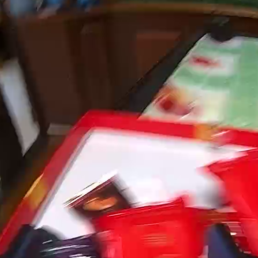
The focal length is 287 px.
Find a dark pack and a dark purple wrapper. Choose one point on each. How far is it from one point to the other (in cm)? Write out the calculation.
Dark pack: pixel (100, 201), depth ≈ 21.5 cm
Dark purple wrapper: pixel (67, 257), depth ≈ 17.7 cm
Offset in the image plane ≈ 3.7 cm
Depth offset = 21.5 − 17.7 = 3.8 cm
Straight-line distance = √(offset in the image plane² + depth offset²) = √(3.7² + 3.8²) = 5.3 cm
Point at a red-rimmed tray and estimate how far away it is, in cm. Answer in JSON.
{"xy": [63, 150], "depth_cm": 27.0}
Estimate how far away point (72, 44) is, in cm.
143.9
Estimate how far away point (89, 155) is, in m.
0.297
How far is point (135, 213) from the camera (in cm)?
17.3
